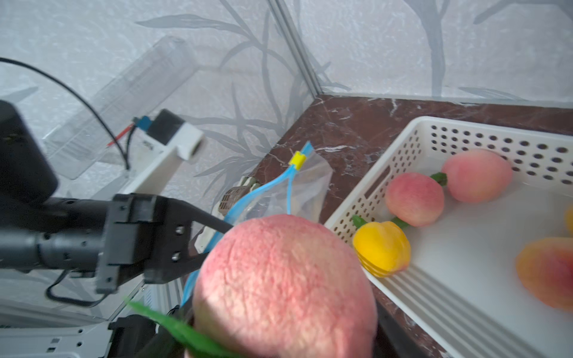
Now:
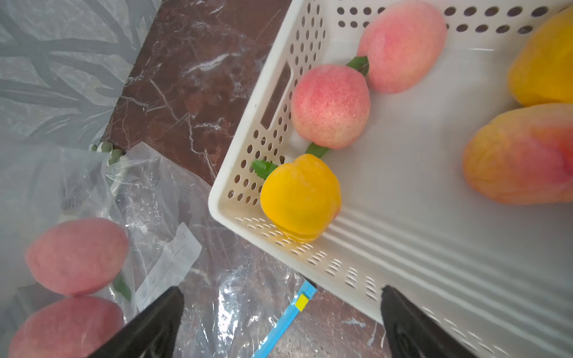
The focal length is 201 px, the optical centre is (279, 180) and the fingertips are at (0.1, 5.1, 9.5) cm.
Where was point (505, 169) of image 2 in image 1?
[538, 272]
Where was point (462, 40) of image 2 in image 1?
[532, 180]
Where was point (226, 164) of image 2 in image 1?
[337, 212]
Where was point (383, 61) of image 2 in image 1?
[456, 181]
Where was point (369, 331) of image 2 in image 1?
out of view
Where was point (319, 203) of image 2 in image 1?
[393, 253]
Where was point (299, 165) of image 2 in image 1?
[384, 226]
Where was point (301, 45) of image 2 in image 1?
[400, 157]
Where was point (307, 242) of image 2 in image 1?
[378, 275]
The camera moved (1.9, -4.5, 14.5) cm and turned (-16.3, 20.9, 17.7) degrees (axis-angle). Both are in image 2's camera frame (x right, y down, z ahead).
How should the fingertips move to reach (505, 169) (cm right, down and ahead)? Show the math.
Match in image 1: (538, 272)
Lens distortion: small
Without the rotation = (538, 272) rotated by (16.3, -20.9, -17.7) degrees = (400, 146)
Parallax in x = 400 − 505 = -105 px
Pixels from centre = 400 − 279 = 121 px
Depth = (focal length × move right − pixels from centre × move ahead) / parallax = (201 × 1.9 − 121 × 14.5) / (-105) = (381.9 − 1754.5) / (-105) = -1372.6 / (-105) = 13.1 cm
Right of the camera = (x − centre x) × depth / focal length = (505 − 279) × 13.1 / 201 = 14.7 cm
Down from the camera = (y − centre y) × depth / focal length = (169 − 180) × 13.1 / 201 = -0.7 cm
Offset = (right, down, depth) − fingertips = (14.7, -0.7, 13.1) − (0.1, 5.1, 9.5) = (14.6, -5.8, 3.6) cm
Between the fingers? no
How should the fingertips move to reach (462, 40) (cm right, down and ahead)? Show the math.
Match in image 1: (532, 180)
Lens distortion: small
Without the rotation = (532, 180) rotated by (16.3, -20.9, -17.7) degrees = (394, 78)
Parallax in x = 394 − 462 = -68 px
Pixels from centre = 394 − 279 = 115 px
Depth = (focal length × move right − pixels from centre × move ahead) / parallax = (201 × 1.9 − 115 × 14.5) / (-68) = (381.9 − 1667.5) / (-68) = -1285.6 / (-68) = 18.9 cm
Right of the camera ≈ 17.2 cm
Down from the camera ≈ -12.3 cm
Offset = (right, down, depth) − fingertips = (17.2, -12.3, 18.9) − (0.1, 5.1, 9.5) = (17.1, -17.4, 9.4) cm
Between the fingers? no
